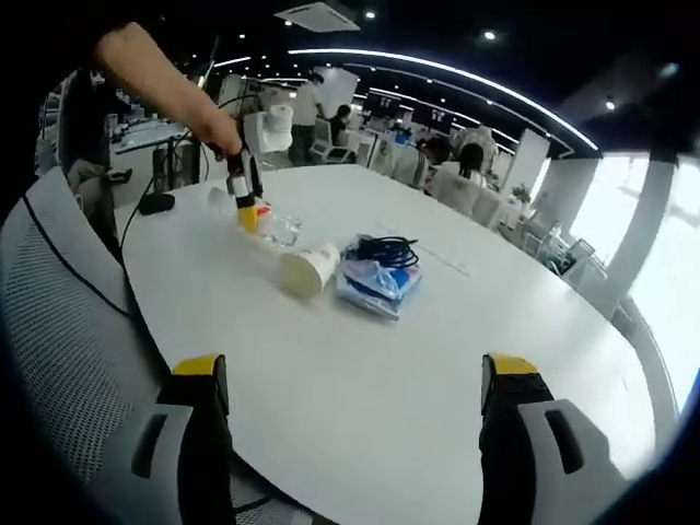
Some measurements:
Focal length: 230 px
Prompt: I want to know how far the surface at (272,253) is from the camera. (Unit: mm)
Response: about 389 mm

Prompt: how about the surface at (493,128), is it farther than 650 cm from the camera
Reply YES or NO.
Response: NO

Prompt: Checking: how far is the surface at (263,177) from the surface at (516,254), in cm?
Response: about 106.1 cm

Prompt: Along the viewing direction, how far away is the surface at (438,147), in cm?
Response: about 183.4 cm

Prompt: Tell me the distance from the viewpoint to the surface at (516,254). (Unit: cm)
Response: about 83.6 cm

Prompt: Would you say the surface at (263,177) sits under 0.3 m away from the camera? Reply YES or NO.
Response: NO

